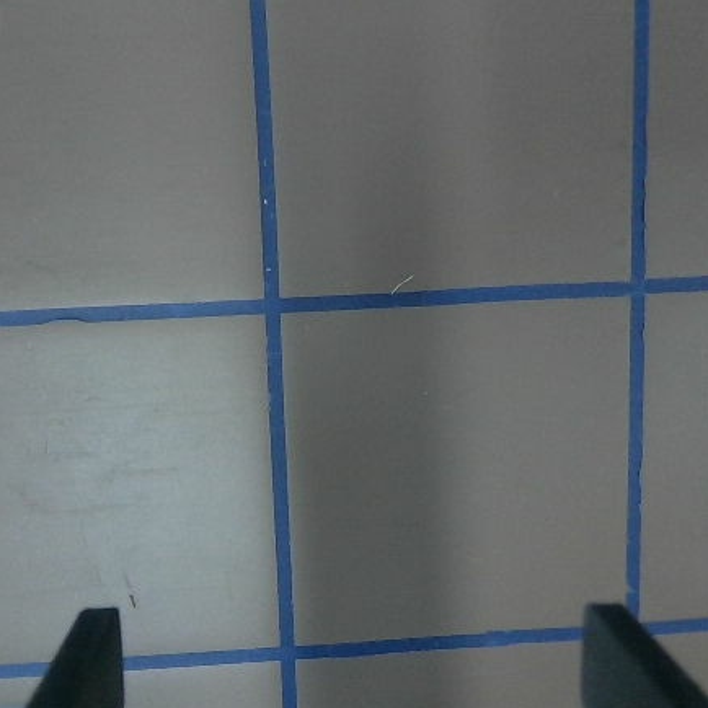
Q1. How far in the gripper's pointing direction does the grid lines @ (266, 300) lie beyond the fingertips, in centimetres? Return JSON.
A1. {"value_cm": 33.5}

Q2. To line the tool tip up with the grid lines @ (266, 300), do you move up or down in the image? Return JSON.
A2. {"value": "up"}

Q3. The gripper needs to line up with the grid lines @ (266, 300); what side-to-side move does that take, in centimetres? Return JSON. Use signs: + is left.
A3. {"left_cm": 2.7}

